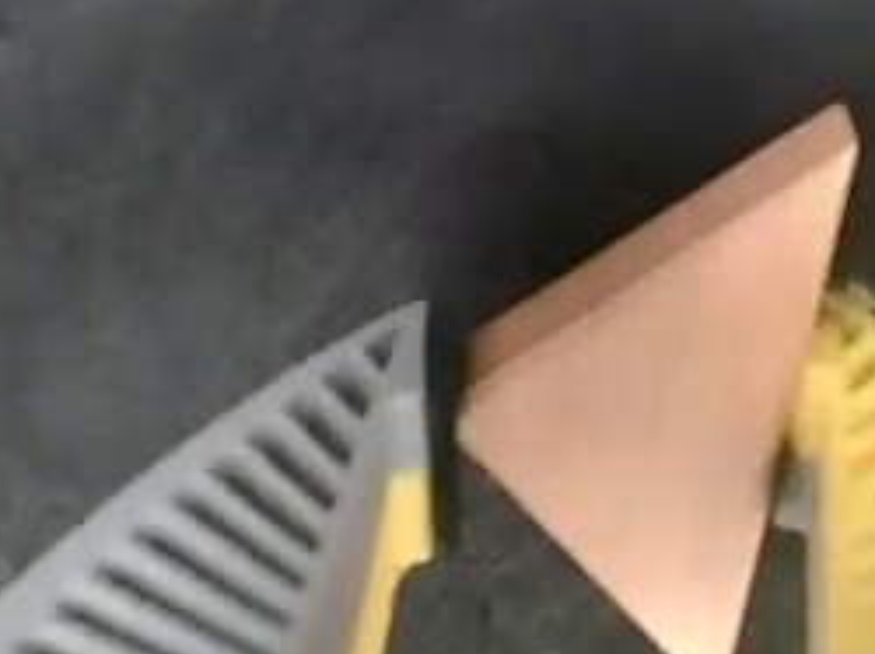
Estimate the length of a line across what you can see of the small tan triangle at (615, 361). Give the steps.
Real size ≈ 2.3 cm
Endpoints: (483, 329), (789, 405)
Size in the image = √((789 − 483)² + (405 − 329)²) = 315 px
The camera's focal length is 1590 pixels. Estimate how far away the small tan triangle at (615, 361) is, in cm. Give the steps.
Depth = focal length × real size / size in the image = 1590 × 2.3 / 315 = 11.6 cm
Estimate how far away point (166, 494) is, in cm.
10.2
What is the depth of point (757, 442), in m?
0.116
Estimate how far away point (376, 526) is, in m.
0.103
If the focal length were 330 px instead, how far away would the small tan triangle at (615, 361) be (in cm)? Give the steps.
Depth = focal length × real size / size in the image = 330 × 2.3 / 315 = 2.4 cm
